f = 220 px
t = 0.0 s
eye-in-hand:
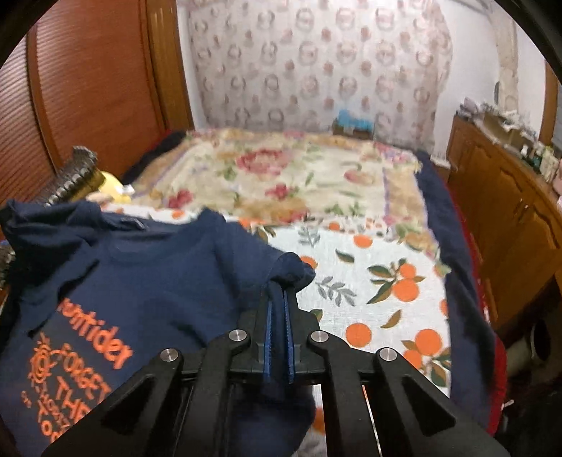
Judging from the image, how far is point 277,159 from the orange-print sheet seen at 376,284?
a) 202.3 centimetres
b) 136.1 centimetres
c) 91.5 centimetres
c
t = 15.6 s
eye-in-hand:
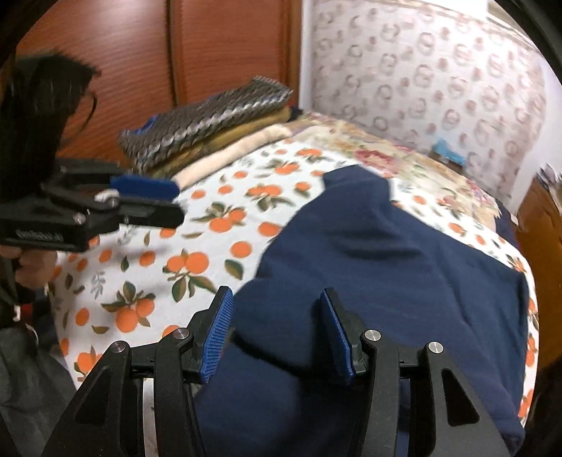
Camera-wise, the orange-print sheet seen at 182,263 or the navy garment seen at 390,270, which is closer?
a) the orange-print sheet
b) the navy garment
b
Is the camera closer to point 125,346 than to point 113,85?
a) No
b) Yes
b
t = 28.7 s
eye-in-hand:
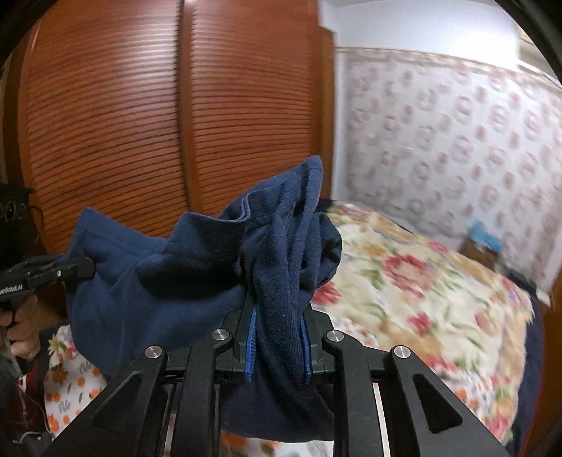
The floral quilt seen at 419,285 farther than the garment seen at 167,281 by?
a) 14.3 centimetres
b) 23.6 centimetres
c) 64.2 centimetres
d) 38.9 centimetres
c
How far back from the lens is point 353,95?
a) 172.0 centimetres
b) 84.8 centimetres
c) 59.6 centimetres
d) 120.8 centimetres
a
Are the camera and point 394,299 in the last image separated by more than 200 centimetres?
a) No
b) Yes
a
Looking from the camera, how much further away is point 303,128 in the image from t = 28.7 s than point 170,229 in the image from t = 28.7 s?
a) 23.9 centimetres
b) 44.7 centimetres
a
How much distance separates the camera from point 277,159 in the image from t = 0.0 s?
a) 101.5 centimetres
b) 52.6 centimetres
a
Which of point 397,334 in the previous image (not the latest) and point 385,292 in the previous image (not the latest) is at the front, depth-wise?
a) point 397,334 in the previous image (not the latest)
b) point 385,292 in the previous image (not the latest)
a
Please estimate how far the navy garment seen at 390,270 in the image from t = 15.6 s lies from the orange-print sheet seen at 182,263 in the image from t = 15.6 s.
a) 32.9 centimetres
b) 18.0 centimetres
b
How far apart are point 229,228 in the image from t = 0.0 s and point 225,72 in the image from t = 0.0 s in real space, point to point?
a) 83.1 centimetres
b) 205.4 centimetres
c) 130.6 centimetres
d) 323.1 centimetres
b
